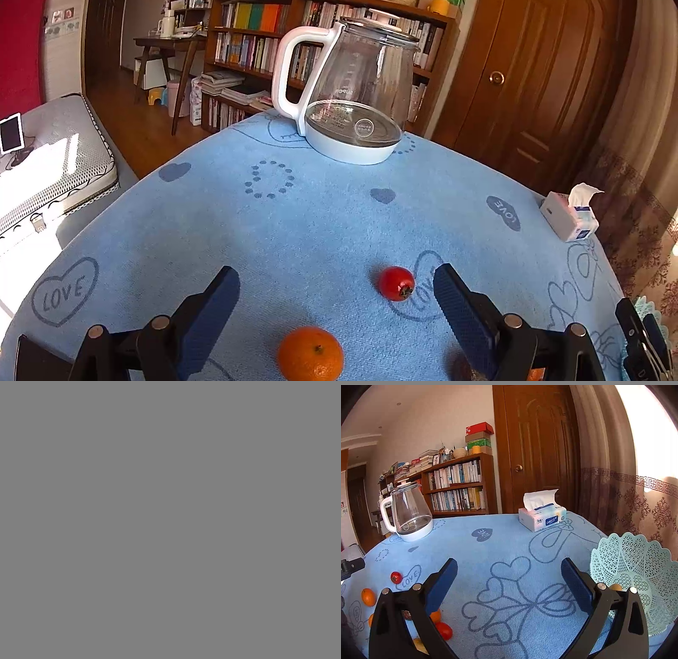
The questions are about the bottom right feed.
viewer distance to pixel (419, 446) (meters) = 1.307
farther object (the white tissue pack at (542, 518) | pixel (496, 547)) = white tissue pack at (542, 518)
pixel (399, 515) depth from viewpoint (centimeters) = 32.6
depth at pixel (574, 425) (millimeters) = 868
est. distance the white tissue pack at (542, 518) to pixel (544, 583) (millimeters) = 197
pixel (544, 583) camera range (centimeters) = 19.3
